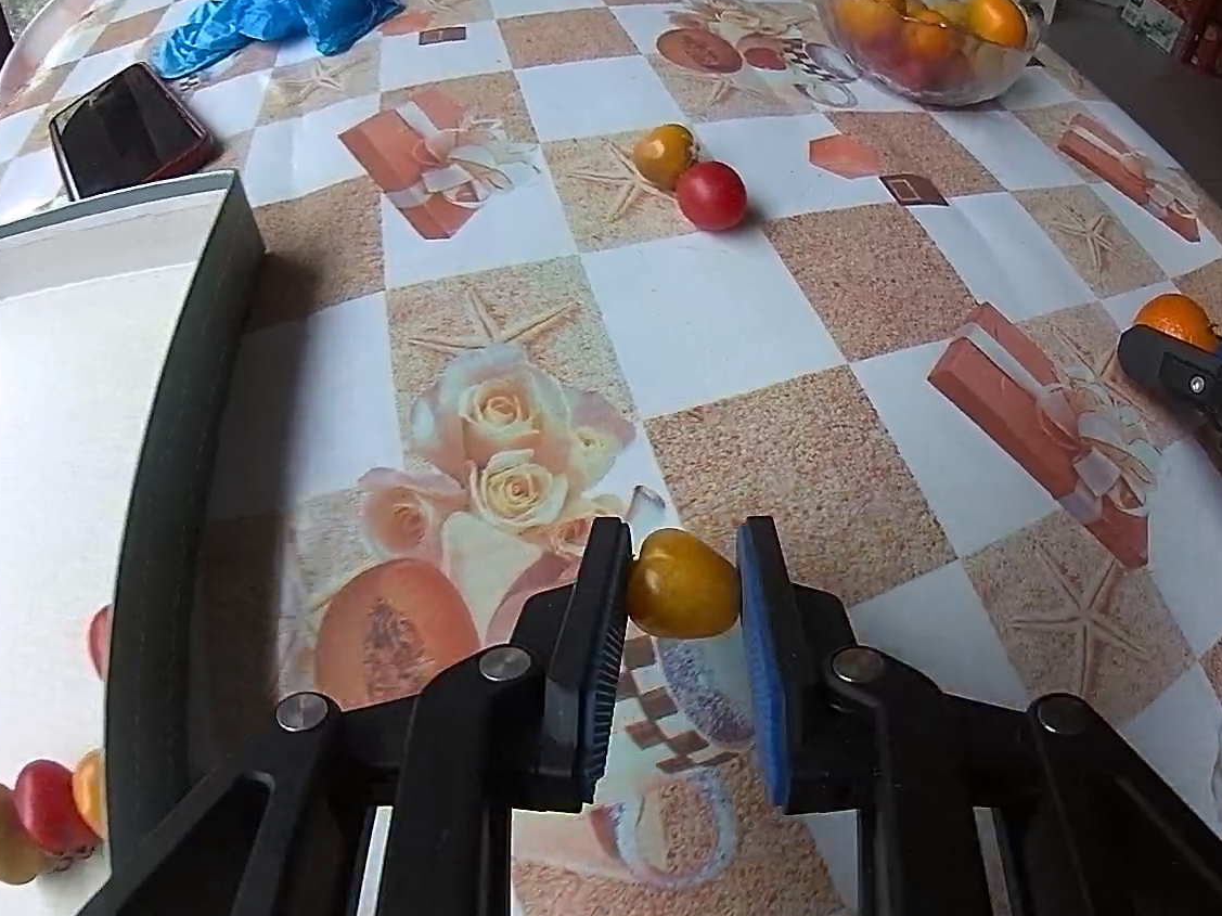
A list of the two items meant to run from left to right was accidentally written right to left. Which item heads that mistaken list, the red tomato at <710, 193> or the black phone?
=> the red tomato
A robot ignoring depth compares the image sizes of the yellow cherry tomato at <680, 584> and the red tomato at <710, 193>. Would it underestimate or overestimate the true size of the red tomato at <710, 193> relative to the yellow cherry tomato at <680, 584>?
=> underestimate
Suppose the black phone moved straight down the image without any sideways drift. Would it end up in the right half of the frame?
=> no
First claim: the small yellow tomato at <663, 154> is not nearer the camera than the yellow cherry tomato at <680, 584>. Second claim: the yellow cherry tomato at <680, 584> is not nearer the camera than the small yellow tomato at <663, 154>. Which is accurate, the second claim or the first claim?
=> the first claim
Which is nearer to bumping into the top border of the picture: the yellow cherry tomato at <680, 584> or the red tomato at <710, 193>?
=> the red tomato
